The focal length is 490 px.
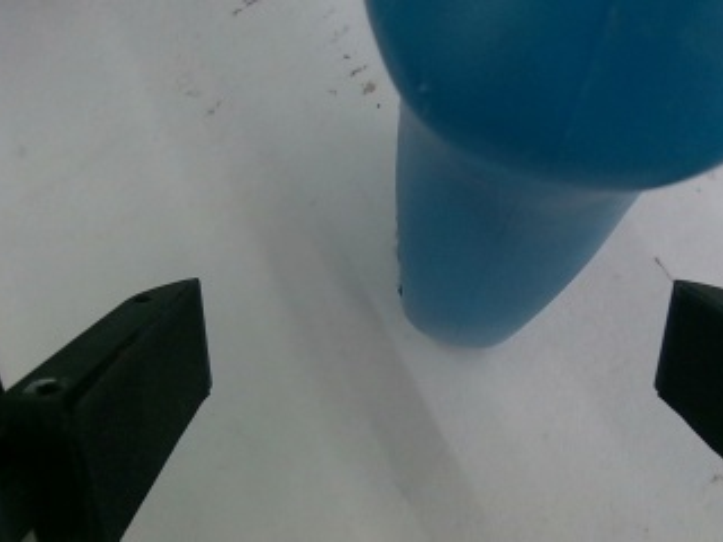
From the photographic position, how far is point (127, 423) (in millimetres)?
71

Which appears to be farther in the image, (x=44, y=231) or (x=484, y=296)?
(x=44, y=231)

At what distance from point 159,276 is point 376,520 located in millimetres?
122

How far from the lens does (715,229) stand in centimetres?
17.8

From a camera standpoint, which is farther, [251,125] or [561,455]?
[251,125]

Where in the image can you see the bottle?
(541,168)

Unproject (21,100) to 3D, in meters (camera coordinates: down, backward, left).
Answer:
(-0.077, -0.227, 0.153)

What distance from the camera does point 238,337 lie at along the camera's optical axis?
0.616ft

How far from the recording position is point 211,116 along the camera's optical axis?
0.214 metres

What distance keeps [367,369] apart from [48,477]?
12.5 cm

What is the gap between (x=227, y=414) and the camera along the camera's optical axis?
7.11 inches

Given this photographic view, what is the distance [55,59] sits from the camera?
9.10 inches

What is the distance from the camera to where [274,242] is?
0.643 feet

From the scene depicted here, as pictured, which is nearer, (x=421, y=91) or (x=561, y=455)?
(x=421, y=91)

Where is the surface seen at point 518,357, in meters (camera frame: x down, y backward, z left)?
(0.031, -0.174, -0.057)

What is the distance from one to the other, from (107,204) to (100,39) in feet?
0.276

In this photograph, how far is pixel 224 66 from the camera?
0.723ft
